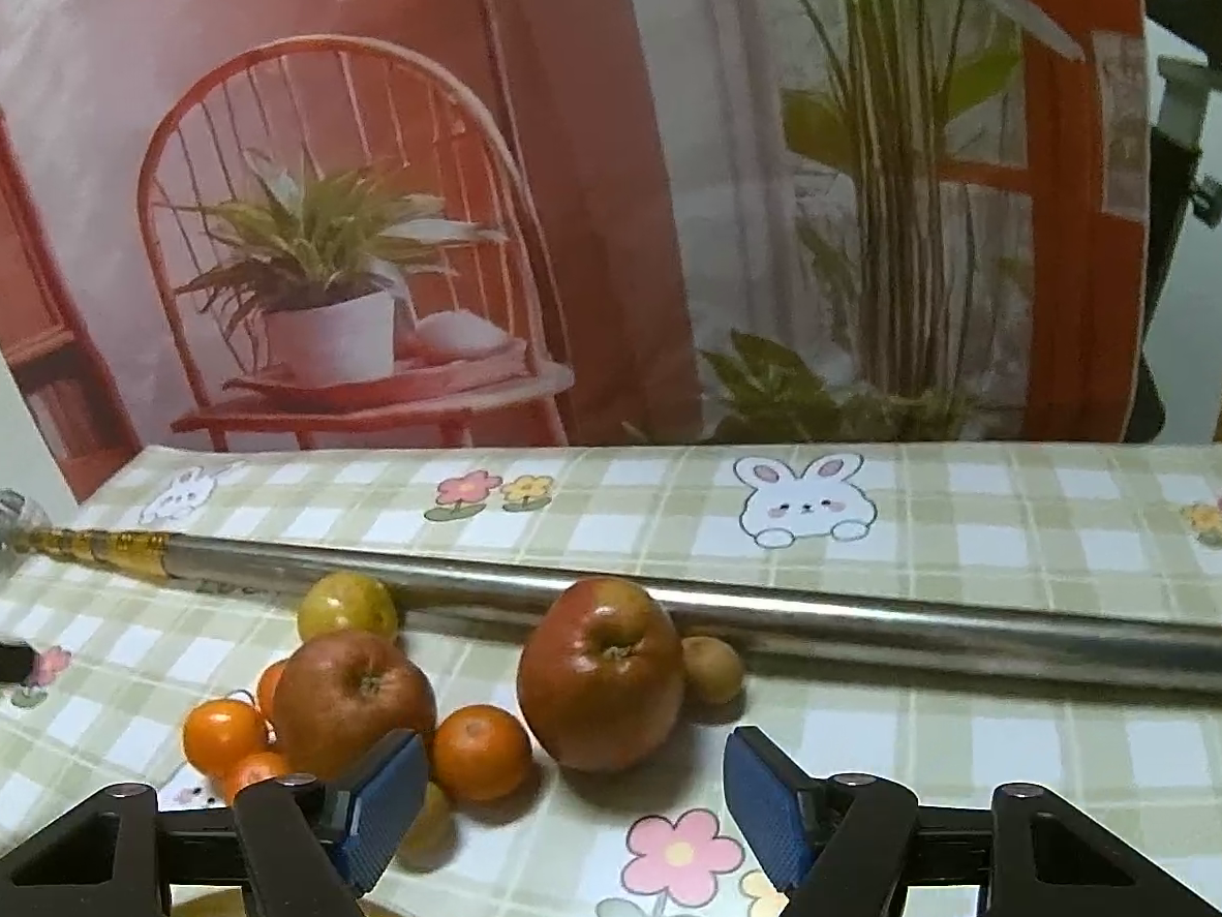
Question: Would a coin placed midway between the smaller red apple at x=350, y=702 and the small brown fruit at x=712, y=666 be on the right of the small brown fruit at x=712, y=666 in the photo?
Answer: no

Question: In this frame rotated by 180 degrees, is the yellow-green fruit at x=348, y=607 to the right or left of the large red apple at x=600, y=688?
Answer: right

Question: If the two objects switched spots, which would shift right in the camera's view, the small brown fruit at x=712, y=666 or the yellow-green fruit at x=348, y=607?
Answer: the yellow-green fruit

